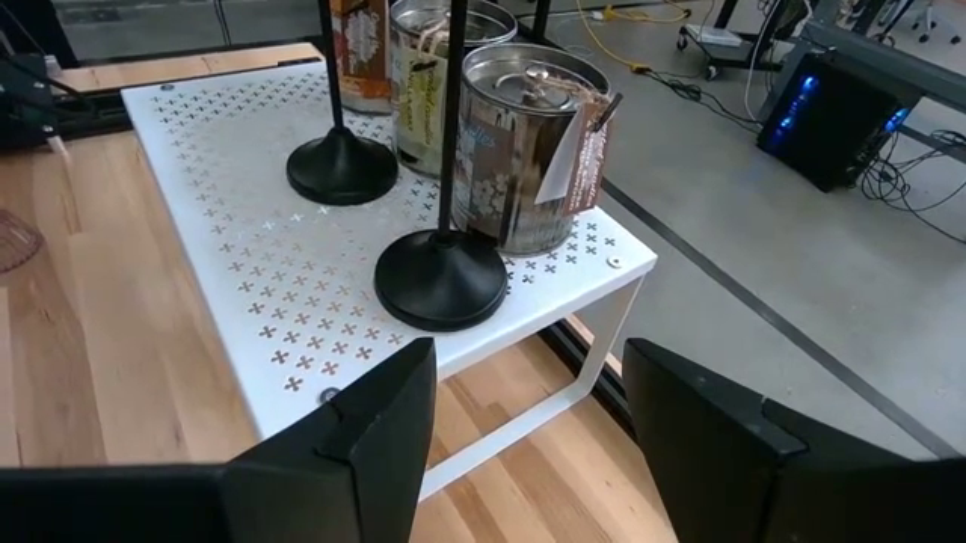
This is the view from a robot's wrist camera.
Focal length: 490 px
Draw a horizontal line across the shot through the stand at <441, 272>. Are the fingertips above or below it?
below
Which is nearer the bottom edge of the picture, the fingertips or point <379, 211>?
the fingertips
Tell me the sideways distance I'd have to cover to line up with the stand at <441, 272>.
3.5 cm left
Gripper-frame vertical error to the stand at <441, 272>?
2.7 cm down
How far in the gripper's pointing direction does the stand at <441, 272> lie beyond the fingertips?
12.5 cm
